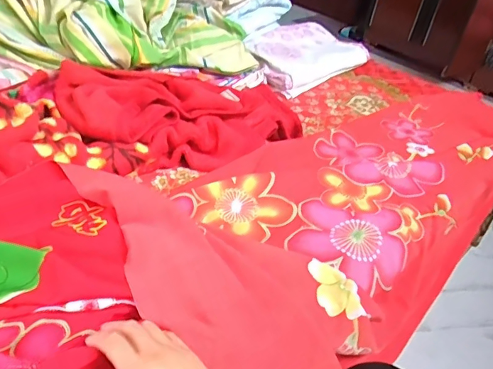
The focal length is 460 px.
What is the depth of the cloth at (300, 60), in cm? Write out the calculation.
Edges: (272, 87), (361, 43)
Real span ≈ 27.9 cm
Span in the image = √((361 - 272)² + (87 - 43)²) = 99 px
Depth = focal length · real span / span in the image = 460 · 27.9 / 99 = 129.6 cm
